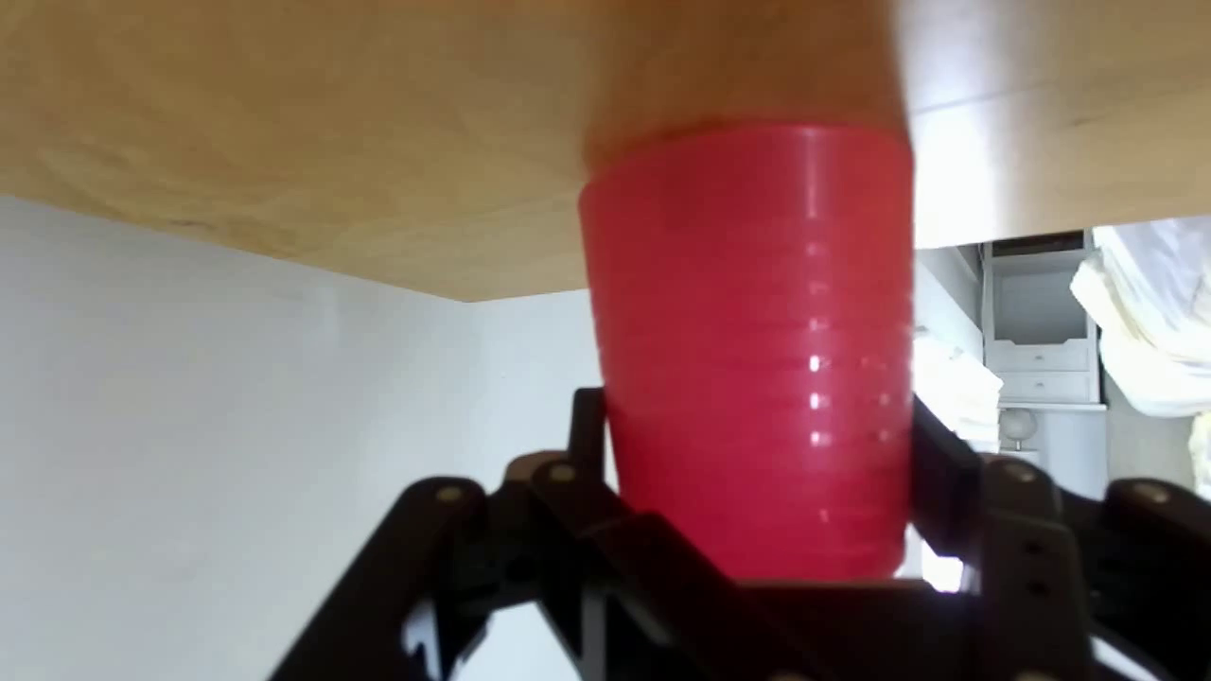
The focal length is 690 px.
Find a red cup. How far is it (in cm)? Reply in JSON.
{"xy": [745, 223], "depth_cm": 12.3}
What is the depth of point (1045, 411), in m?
2.80
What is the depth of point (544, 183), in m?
0.16
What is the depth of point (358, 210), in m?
0.19
